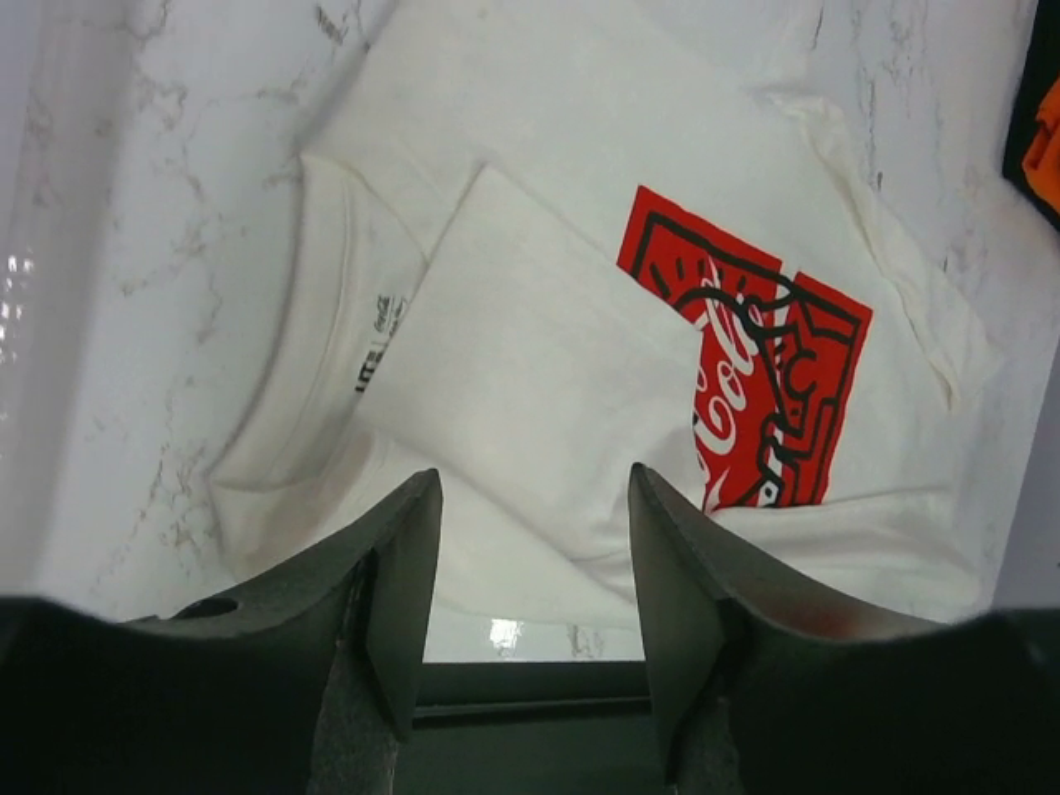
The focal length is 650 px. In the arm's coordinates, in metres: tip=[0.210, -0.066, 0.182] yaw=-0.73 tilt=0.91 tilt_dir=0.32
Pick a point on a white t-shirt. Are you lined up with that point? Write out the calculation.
White t-shirt: at (532, 156)
Spot straight below the gripper: (330, 403)
Error right in the picture ~ 0.107 m
Error up in the picture ~ 0.122 m
Picture right, in the arm's axes = (cos(yaw), sin(yaw)) = (cos(-0.73), sin(-0.73)) = (0.745, -0.667)
Picture up, in the arm's axes = (-sin(yaw), cos(yaw)) = (0.667, 0.745)
Move = error right * picture right + error up * picture up = 0.107 * (0.745, -0.667) + 0.122 * (0.667, 0.745) = (0.161, 0.020) m
Goal = tip + move = (0.210, -0.066) + (0.161, 0.020) = (0.371, -0.046) m
Length of the move = sqrt(0.161**2 + 0.020**2) = 0.162 m
Lined up (within 0.02 m)? 0.162 >= 0.02, so no
